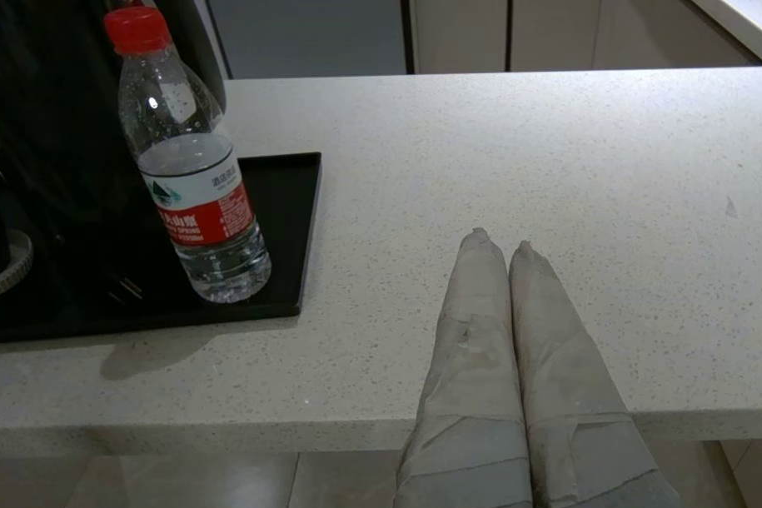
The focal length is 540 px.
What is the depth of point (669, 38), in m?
1.377
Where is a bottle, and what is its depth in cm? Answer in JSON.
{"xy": [178, 140], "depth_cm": 34.2}
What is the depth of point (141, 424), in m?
0.343
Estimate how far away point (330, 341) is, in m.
0.389
